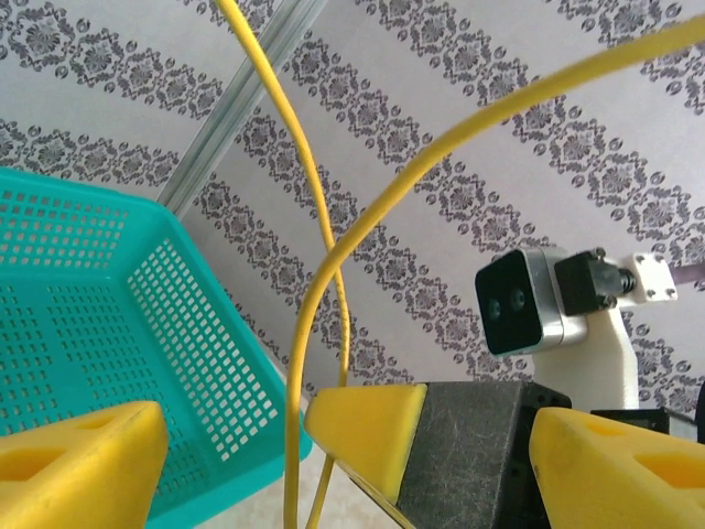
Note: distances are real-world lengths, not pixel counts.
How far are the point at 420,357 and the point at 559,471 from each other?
1.798ft

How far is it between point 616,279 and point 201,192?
0.681 meters

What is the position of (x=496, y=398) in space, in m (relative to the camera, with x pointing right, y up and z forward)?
(0.047, -0.040, 0.134)

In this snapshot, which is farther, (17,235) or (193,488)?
(17,235)

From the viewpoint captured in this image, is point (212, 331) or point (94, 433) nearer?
point (94, 433)

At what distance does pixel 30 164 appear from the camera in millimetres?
509

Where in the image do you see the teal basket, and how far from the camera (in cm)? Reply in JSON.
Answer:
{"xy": [66, 298], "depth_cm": 46.0}

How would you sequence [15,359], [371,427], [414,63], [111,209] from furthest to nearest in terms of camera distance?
[414,63] → [111,209] → [15,359] → [371,427]

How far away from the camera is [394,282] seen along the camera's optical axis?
2.042ft

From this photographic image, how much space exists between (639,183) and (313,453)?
19.81 inches

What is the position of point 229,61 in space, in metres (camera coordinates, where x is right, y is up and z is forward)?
(-0.166, 0.297, 0.618)

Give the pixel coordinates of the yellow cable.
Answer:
(323, 216)

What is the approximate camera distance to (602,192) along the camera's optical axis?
512 mm

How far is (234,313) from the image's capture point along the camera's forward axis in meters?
0.459

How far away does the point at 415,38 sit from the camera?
0.571 metres

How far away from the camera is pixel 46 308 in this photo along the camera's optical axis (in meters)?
0.435

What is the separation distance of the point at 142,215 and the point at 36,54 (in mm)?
184

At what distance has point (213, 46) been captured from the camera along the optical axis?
579 millimetres

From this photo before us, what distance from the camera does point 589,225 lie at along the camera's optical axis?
521mm
